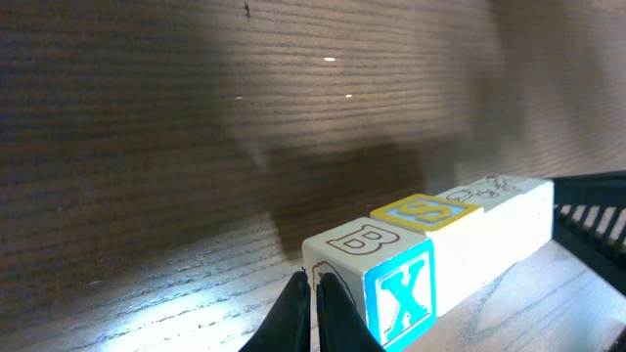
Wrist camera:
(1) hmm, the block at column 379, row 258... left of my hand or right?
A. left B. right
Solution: B.
